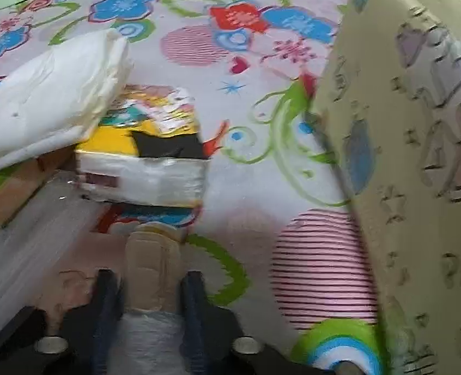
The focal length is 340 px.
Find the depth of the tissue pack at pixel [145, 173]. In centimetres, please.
11.8

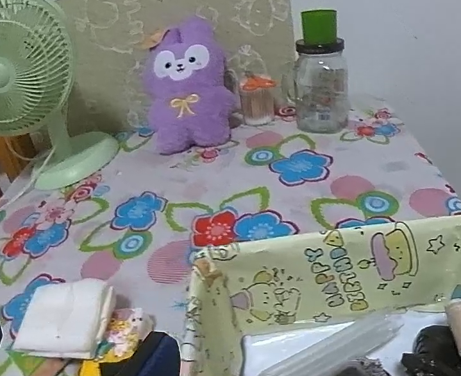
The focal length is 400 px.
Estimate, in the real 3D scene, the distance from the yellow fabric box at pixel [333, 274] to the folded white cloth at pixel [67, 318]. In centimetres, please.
22.0

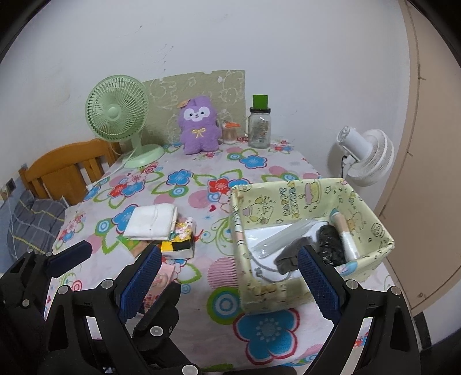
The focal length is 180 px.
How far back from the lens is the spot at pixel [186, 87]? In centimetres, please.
57.5

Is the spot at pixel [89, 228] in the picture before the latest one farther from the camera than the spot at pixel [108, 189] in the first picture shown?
Yes

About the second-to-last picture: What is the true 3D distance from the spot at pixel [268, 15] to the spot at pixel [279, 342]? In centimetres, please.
56.1

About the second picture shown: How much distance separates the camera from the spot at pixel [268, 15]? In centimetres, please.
65.2

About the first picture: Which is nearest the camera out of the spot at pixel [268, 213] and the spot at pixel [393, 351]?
spot at pixel [393, 351]

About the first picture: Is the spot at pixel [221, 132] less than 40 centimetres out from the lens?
Yes

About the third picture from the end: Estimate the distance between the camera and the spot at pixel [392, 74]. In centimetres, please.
10.5

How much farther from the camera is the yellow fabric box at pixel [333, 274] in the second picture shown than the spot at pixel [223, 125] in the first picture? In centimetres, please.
6.5

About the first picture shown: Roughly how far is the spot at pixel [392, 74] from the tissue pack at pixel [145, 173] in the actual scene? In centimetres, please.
9.7

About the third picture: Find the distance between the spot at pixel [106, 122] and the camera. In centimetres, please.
40.1

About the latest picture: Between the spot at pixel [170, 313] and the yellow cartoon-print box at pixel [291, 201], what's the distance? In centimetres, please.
23.7

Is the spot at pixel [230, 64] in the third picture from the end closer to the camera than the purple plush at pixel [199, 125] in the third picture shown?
Yes

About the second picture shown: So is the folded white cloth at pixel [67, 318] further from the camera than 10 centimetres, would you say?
Yes

